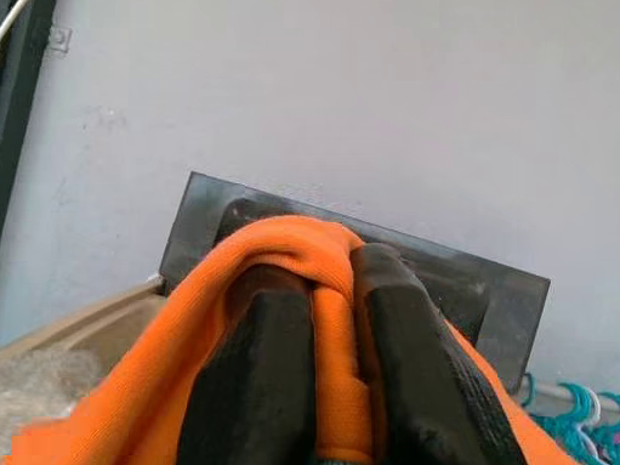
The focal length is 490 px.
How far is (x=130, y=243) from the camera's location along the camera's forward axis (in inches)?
30.95

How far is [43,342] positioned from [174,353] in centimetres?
39.2

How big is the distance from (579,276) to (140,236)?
0.665m

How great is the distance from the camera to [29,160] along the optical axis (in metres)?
0.796

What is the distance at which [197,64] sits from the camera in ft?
2.525

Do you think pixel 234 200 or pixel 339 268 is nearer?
pixel 339 268

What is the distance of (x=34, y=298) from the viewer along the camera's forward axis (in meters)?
0.808

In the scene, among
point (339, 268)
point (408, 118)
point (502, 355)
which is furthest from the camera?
point (408, 118)

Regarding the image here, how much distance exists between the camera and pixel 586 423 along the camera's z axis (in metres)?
0.589

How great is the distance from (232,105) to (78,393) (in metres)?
0.549

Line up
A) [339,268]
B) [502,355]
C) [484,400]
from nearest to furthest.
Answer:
1. [484,400]
2. [339,268]
3. [502,355]

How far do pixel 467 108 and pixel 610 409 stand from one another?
0.434 meters

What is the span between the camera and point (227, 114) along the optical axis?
0.767m

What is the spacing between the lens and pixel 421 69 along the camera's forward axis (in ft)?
2.439

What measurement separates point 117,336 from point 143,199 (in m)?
0.333

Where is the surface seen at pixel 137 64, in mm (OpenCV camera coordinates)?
(-276, -269, 777)

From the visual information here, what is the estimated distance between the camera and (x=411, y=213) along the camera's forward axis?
748 mm

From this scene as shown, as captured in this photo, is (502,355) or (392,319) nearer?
(392,319)

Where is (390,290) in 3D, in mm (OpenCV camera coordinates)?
(12, 9, 75)

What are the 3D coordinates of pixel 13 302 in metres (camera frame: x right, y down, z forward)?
(-0.505, 0.120, 0.812)

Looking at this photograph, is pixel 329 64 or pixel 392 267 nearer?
pixel 392 267

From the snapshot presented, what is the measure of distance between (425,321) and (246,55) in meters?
0.758

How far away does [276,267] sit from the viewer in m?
0.083
